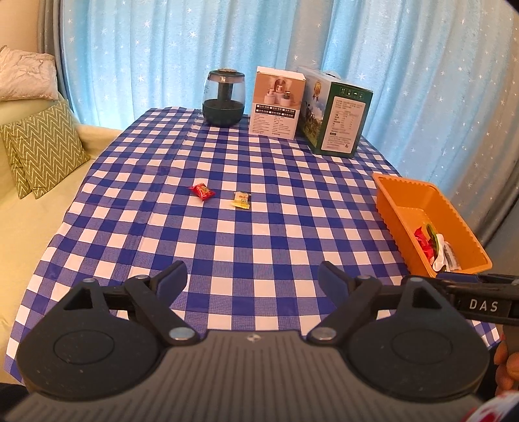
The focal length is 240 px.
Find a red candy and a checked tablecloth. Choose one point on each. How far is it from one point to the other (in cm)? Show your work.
Red candy: pixel (202, 191), depth ≈ 42.1 cm
Checked tablecloth: pixel (259, 247), depth ≈ 36.3 cm
Gap across the image ≈ 13.2 cm
Depth gap = 42.1 - 36.3 = 5.8 cm
Distance = √(gap across the image² + depth gap²) = √(13.2² + 5.8²) = 14.4 cm
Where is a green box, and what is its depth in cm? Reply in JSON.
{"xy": [337, 113], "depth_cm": 55.5}
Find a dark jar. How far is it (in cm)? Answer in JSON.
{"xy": [223, 97], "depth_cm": 66.4}
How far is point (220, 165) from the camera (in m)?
0.518
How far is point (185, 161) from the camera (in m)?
0.507
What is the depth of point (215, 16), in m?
0.710
